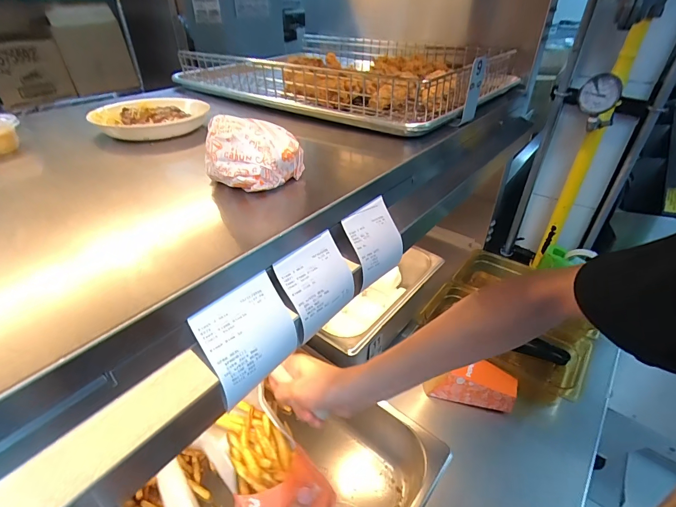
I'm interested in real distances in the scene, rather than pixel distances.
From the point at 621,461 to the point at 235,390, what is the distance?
4.890ft

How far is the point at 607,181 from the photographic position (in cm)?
90.8

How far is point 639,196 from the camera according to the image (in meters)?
1.246

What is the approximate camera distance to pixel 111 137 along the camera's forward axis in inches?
20.61

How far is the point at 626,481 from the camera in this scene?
121.4 centimetres

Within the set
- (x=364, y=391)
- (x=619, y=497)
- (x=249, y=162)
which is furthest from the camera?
(x=619, y=497)

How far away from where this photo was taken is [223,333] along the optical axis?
290 mm

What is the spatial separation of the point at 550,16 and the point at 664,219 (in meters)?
0.535

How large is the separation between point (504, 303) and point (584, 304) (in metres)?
0.078

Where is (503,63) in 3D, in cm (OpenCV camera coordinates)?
(34.1, -39.2, 74.4)

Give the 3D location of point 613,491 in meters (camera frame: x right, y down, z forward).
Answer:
(0.928, 0.801, 1.213)

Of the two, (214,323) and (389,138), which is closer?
(214,323)

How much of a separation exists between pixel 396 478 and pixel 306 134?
56.4 cm

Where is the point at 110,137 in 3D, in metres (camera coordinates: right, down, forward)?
(-0.330, -0.169, 0.523)

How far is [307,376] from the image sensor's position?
430 millimetres

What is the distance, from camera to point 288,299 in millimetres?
332

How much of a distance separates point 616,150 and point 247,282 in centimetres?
96.9

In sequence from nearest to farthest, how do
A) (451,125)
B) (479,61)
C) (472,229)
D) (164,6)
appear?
(479,61) → (451,125) → (472,229) → (164,6)

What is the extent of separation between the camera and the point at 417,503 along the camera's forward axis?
1.421 feet

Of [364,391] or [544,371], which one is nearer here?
[364,391]

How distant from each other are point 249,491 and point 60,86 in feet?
5.937

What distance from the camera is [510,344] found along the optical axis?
0.418m

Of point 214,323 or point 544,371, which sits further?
point 544,371
